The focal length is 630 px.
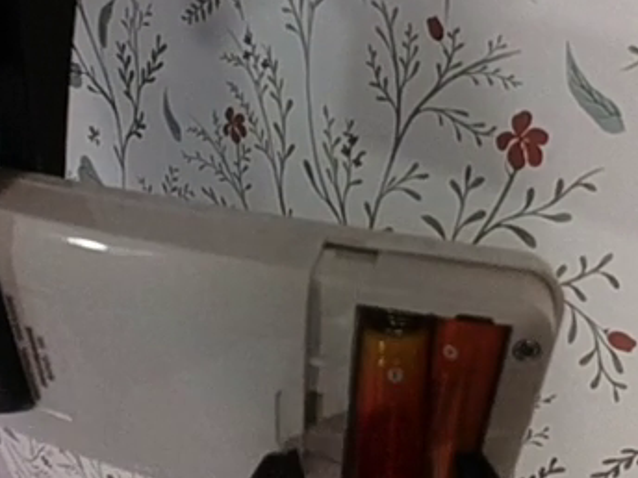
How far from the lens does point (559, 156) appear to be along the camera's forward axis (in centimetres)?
19.3

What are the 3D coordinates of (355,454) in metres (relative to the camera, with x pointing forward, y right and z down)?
(0.099, 0.005, 0.035)

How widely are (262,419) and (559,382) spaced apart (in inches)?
6.19

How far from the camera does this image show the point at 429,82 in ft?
0.686

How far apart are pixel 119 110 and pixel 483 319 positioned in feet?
0.863

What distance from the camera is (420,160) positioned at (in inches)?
8.72

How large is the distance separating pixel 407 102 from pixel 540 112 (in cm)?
4.8

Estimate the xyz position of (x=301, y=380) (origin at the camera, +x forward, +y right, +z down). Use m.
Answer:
(0.093, -0.003, 0.021)

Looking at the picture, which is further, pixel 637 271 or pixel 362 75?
pixel 362 75

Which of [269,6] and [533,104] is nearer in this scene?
[533,104]

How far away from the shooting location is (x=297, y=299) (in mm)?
86

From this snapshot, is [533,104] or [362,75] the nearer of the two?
[533,104]

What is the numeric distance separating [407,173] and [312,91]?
0.159 ft

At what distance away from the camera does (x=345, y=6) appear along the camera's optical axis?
217 mm

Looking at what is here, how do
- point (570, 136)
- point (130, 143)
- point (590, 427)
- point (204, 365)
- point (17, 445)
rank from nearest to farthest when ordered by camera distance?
point (204, 365), point (570, 136), point (590, 427), point (130, 143), point (17, 445)

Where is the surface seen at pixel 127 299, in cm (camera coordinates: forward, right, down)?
(9.2, -2.9, 0.9)

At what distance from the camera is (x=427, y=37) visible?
0.204 meters

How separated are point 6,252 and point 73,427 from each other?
37 millimetres

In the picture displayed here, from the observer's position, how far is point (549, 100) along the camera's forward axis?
0.619 ft

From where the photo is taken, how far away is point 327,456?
10.0cm

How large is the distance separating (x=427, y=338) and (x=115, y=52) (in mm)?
258

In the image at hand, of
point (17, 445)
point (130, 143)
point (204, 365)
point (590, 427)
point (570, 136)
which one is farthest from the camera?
point (17, 445)

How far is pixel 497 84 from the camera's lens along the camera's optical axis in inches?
7.72
